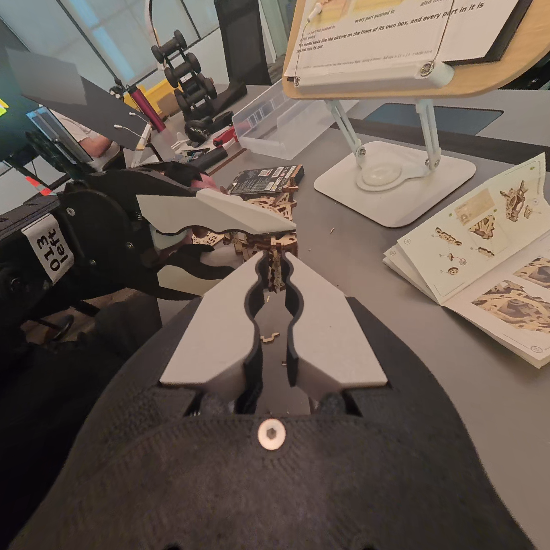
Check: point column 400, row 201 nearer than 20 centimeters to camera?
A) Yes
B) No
B
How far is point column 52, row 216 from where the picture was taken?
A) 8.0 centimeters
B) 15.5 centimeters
B
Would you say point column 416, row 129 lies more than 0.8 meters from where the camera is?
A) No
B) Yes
A
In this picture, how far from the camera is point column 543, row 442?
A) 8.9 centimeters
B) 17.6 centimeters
B
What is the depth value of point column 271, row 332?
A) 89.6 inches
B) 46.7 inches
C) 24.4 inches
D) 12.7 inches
D
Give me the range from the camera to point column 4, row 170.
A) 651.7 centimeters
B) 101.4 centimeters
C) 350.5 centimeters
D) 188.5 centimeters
C
